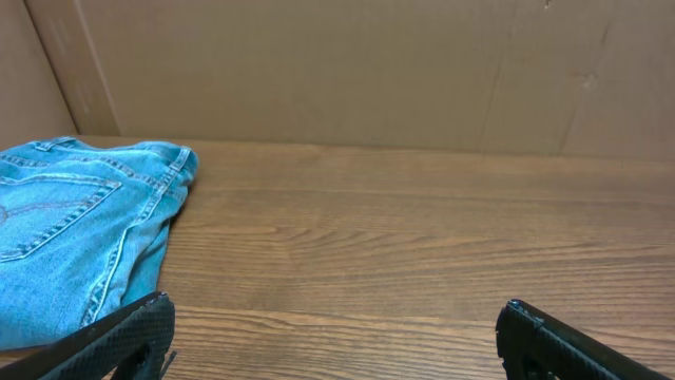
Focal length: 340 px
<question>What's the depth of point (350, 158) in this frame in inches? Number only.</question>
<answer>22.6</answer>
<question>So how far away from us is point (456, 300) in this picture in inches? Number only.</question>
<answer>12.4</answer>
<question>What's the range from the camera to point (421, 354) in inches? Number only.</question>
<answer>10.5</answer>
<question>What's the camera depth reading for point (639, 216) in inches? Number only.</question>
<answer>17.5</answer>
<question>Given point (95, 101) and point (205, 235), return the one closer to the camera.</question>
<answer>point (205, 235)</answer>
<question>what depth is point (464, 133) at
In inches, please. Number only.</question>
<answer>23.5</answer>
